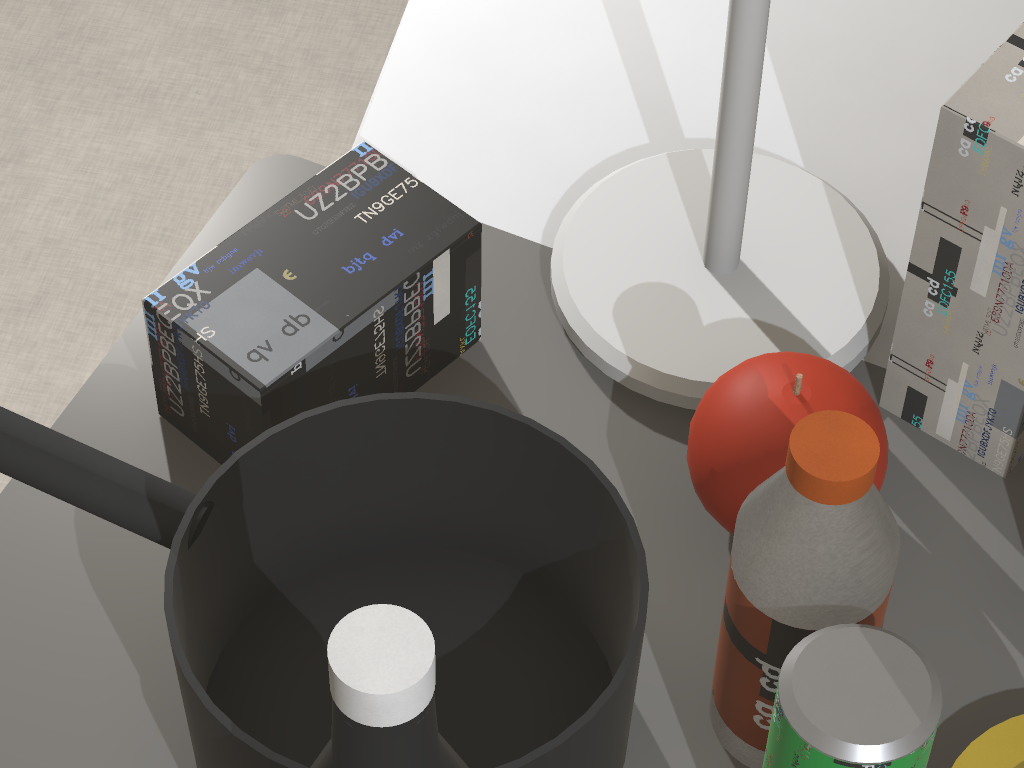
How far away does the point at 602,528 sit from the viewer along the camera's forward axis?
0.914m

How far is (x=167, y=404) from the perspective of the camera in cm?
102.2

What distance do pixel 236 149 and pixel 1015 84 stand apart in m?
1.281

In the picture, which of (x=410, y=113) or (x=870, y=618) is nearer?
(x=870, y=618)

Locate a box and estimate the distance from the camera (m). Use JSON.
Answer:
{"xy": [316, 304], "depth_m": 0.978}

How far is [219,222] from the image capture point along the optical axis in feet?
3.628

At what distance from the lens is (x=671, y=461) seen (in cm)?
102.4

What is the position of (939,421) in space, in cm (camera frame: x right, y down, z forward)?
(17.7, 1.5, 102.4)

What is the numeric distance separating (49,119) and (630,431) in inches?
48.05

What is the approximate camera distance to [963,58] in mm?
1182

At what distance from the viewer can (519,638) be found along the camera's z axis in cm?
96.3

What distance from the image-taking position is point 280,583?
974mm

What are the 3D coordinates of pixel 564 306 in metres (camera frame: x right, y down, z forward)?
(0.022, -0.033, 1.058)

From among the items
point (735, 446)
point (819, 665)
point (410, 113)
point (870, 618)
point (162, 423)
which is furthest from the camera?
point (410, 113)

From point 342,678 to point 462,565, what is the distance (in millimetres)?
303

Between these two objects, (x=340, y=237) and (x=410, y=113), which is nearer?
(x=340, y=237)

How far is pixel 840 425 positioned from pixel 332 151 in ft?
4.396

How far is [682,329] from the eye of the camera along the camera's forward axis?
1.046 meters
